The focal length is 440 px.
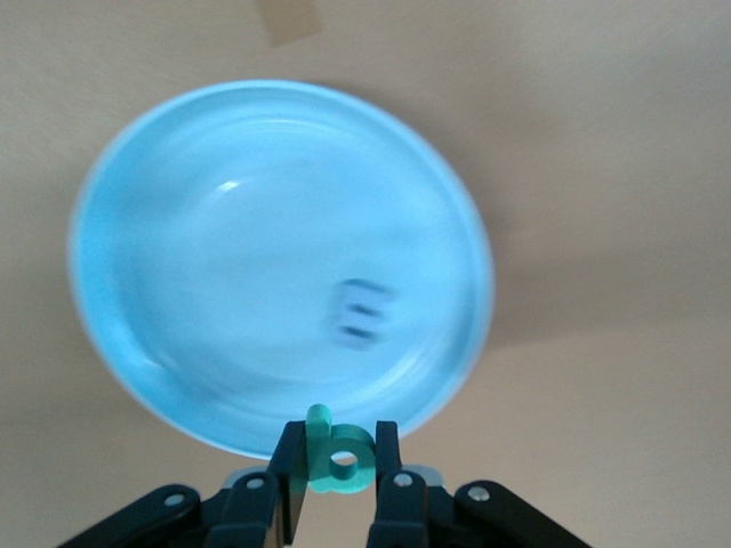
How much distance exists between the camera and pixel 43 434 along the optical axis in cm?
27.6

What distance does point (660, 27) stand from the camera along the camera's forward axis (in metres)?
0.187

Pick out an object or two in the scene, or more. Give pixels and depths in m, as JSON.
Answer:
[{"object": "round blue plate", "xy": [206, 171], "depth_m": 0.207}]

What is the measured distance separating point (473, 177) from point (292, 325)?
120 mm

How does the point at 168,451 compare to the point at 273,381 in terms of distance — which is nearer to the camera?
the point at 273,381

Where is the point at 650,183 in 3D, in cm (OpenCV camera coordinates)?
(13.5, -4.6, 21.1)

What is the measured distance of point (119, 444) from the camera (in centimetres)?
27.8

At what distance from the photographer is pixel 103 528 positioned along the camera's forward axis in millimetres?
99

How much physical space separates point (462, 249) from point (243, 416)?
6.11 inches

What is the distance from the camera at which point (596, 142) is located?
0.205 metres

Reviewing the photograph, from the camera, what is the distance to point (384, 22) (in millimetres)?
188

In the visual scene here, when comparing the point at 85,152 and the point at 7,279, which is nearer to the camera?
the point at 85,152

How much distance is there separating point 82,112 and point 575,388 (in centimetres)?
29.4

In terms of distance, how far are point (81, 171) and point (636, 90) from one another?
0.861 feet

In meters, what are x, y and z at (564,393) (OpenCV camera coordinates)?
(0.114, 0.067, 0.257)

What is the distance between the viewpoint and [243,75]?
19.7 cm

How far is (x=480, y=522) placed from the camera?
10.1 centimetres

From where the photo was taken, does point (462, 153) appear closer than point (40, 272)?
Yes
